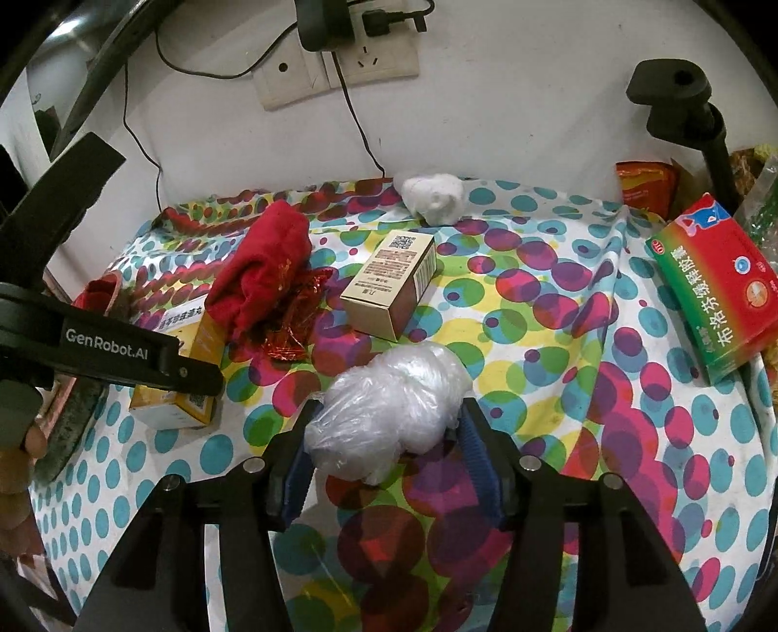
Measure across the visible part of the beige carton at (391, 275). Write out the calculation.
Actual span ≈ 6.7 cm
Opposite edges: (361, 332), (415, 232)
Span in the image = √((415 − 361)² + (332 − 232)²) = 114 px
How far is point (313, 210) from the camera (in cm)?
28.8
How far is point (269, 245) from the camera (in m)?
0.154
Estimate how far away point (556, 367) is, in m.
0.127
